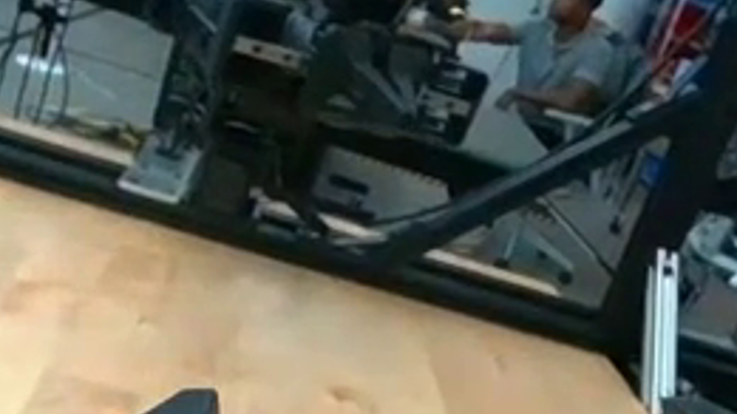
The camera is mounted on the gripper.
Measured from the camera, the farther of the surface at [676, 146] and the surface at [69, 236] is the surface at [676, 146].
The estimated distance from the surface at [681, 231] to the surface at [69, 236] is 0.512 meters.
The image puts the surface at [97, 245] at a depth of 0.608 meters.
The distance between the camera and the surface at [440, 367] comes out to 0.602 meters.
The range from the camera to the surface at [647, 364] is 0.726 meters.
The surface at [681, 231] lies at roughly 0.805 meters from the camera.
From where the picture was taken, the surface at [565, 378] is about 0.660 meters away.
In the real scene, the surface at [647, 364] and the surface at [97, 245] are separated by 0.431 meters, point to point.
